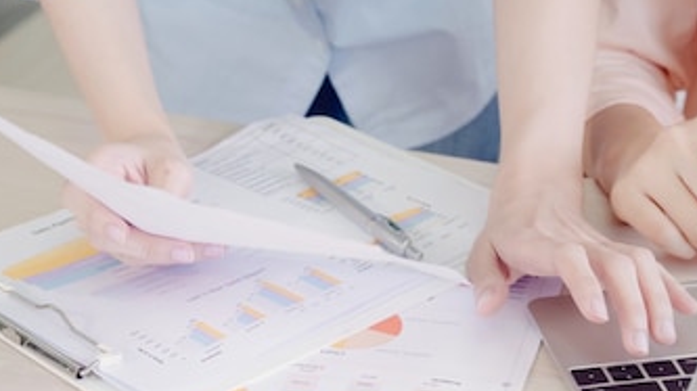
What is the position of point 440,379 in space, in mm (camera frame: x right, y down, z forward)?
(51, 102, 796)

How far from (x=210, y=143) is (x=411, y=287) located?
10.9 inches

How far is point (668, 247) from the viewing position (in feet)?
3.03

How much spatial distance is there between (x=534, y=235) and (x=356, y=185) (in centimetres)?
18

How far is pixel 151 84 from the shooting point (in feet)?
3.56

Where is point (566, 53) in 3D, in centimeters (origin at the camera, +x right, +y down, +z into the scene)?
(16, -10, 103)

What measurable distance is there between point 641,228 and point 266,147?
0.30m

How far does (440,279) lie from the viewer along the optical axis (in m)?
0.90

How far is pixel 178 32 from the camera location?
1375 mm

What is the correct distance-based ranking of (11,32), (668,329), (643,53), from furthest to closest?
(11,32) > (643,53) > (668,329)

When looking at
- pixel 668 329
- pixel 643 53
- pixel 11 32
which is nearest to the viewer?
pixel 668 329

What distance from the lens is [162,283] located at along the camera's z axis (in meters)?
0.89

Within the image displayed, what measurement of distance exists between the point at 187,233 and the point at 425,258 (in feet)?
0.55

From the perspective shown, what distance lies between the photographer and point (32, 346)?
2.71ft

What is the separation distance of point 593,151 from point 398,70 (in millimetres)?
296

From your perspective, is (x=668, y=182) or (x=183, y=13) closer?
(x=668, y=182)

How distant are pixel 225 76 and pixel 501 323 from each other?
1.93 ft

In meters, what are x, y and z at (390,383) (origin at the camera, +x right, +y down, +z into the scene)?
(0.02, 0.10, 0.79)

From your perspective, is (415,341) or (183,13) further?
(183,13)

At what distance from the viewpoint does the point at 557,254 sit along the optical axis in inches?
33.6

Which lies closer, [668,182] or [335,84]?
[668,182]

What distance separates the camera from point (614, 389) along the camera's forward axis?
2.59 feet

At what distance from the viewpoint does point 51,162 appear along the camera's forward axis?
820 millimetres
